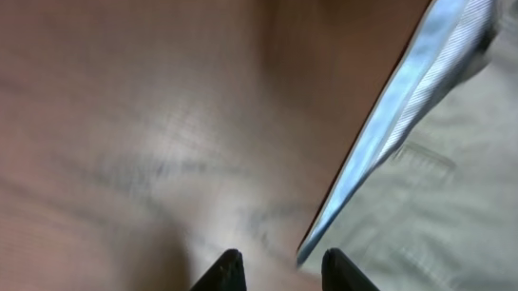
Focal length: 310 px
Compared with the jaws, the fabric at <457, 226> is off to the right.
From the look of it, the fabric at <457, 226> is 10 inches from the camera.
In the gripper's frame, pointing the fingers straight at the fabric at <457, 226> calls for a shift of 6 inches to the right and 3 inches down.
